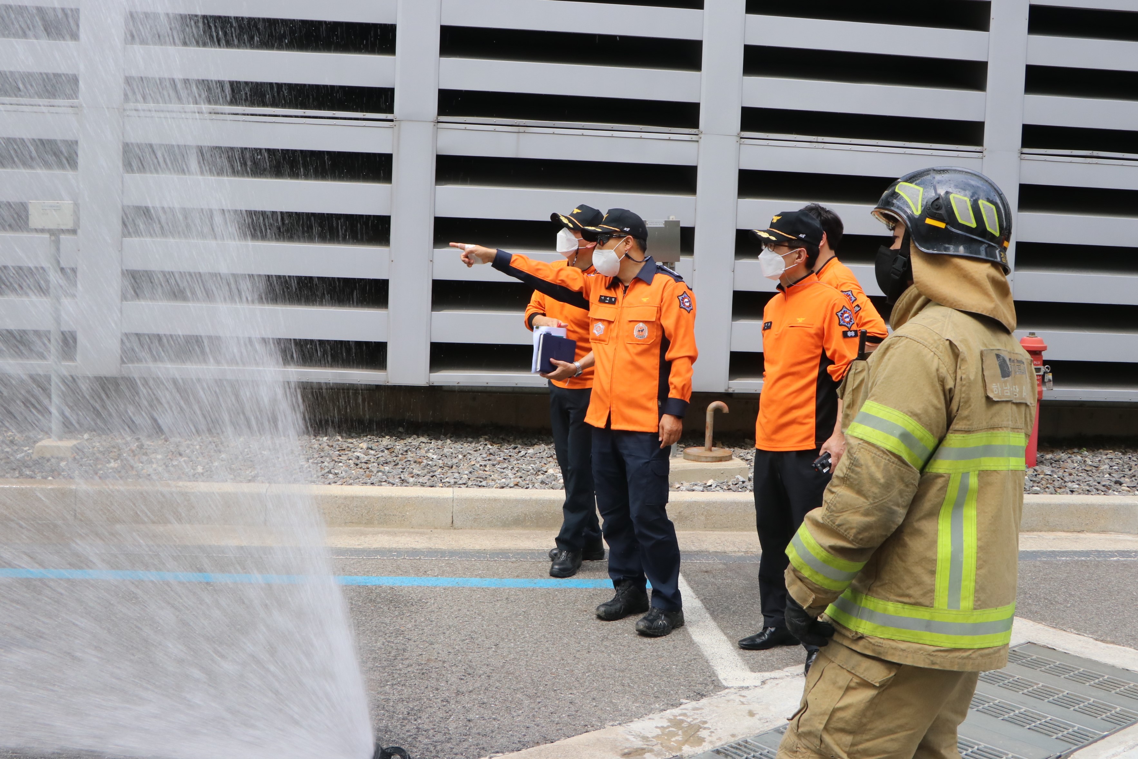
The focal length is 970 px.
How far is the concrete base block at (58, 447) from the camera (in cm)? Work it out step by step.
Edges: (32, 455), (82, 440)
True span ≈ 38.9 cm
Span in pixels = √((82 - 32)² + (455 - 440)²) = 52 px
Distance from the camera = focal length × true span / span in pixels = 970 × 38.9 / 52 = 725.6 cm
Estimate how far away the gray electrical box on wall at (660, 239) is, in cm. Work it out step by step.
Edges: (668, 219), (669, 265)
True span ≈ 36.9 cm
Span in pixels = √((669 - 668)² + (265 - 219)²) = 46 px
Distance from the camera = focal length × true span / span in pixels = 970 × 36.9 / 46 = 778.1 cm
